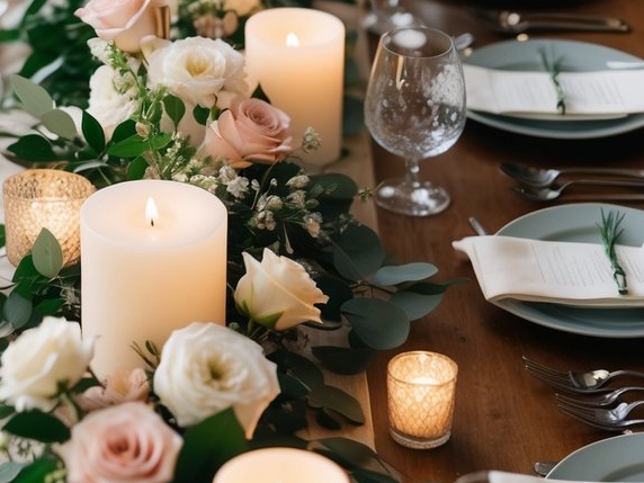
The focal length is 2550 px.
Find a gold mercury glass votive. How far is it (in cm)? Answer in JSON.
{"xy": [421, 397], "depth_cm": 175.3}
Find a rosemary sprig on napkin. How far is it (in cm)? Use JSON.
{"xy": [610, 244], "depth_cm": 195.5}
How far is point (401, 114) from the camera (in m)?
1.944
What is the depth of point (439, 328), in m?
1.904
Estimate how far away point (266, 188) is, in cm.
183.0
